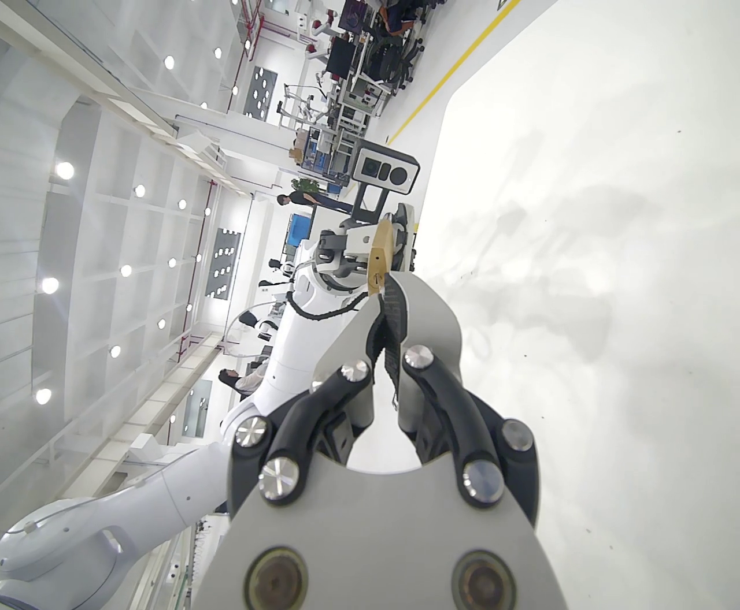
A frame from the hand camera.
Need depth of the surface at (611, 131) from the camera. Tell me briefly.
The depth is 22.2 centimeters.

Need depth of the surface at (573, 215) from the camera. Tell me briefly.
The depth is 24.6 centimeters.

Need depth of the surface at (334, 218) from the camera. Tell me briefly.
The depth is 204.2 centimeters.

